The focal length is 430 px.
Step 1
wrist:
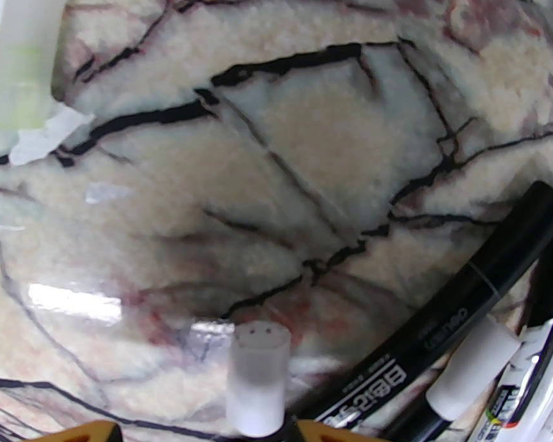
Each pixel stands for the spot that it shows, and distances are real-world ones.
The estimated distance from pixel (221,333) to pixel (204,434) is 0.04 metres.
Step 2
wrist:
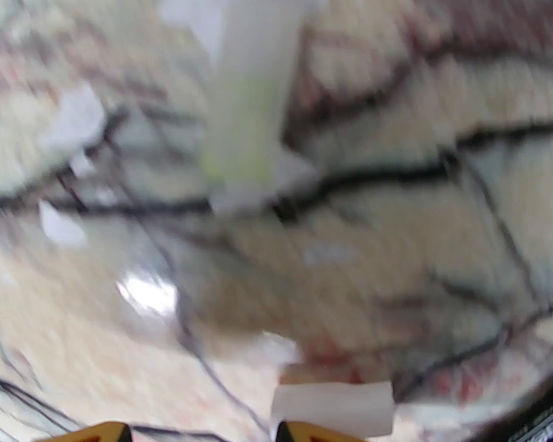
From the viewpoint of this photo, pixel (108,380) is 0.12 metres away.
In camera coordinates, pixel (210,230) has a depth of 0.10 metres.
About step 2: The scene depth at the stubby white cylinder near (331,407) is 0.10 metres.
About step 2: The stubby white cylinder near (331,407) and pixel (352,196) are 0.05 metres apart.
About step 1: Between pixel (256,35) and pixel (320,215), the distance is 0.05 metres.
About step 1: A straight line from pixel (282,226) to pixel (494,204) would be 0.06 metres long.
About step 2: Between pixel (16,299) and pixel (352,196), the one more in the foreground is pixel (352,196).
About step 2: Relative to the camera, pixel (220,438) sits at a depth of 0.12 metres.
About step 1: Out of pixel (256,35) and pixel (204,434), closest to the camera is pixel (256,35).
